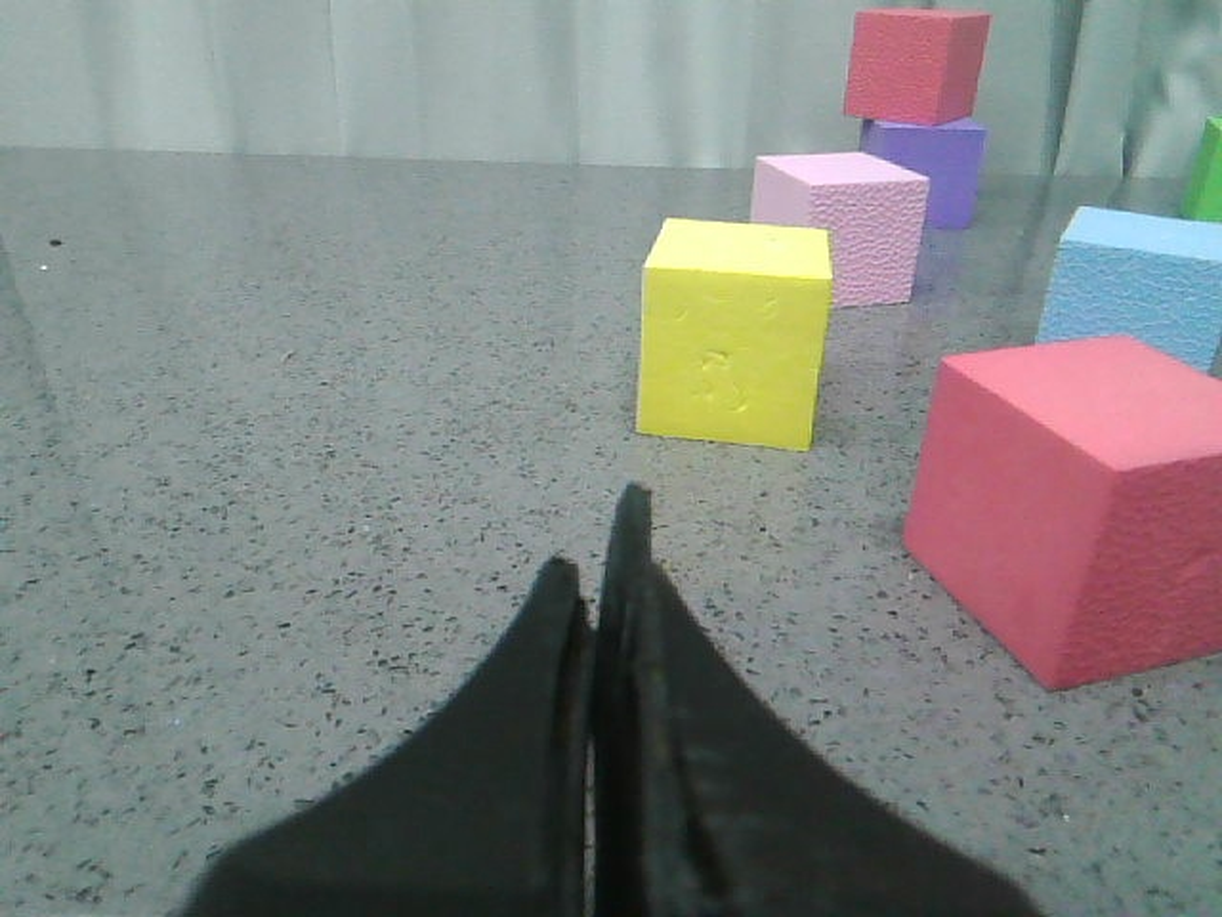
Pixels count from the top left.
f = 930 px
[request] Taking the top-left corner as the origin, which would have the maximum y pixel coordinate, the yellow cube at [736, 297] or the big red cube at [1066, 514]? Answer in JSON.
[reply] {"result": "the big red cube"}
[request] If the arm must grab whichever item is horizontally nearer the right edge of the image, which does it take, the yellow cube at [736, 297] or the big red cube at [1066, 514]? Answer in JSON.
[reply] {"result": "the big red cube"}
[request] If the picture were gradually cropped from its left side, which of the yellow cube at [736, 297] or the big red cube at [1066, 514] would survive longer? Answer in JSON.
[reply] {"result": "the big red cube"}
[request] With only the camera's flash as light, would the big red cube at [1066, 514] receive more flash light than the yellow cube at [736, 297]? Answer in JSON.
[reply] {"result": "yes"}
